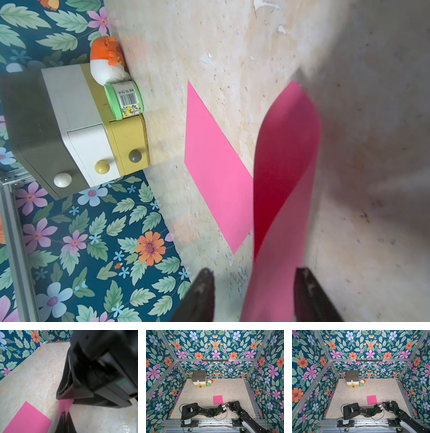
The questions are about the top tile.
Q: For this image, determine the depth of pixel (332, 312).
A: 6.7cm.
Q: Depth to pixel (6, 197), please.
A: 77.6cm.
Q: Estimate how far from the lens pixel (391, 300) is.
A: 10.1cm.
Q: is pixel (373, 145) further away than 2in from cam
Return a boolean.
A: True
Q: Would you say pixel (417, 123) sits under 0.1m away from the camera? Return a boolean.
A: True
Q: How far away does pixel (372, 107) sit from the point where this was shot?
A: 8.0cm.
